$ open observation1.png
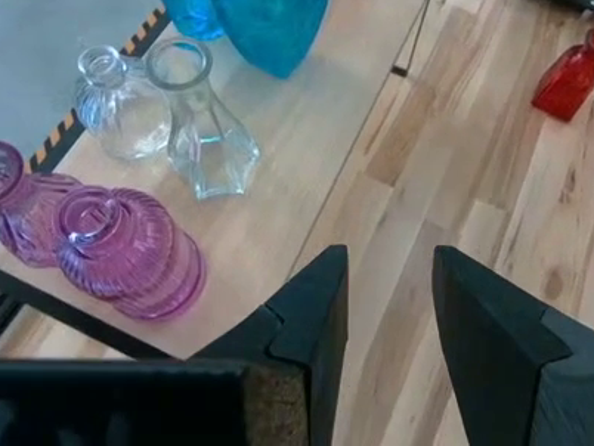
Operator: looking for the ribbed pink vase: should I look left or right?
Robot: Left.
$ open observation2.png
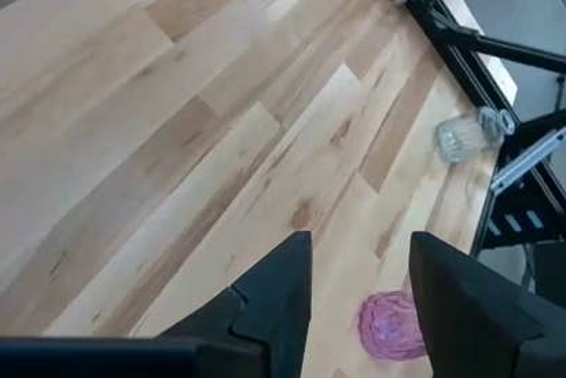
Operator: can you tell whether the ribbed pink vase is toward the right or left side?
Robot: Right.
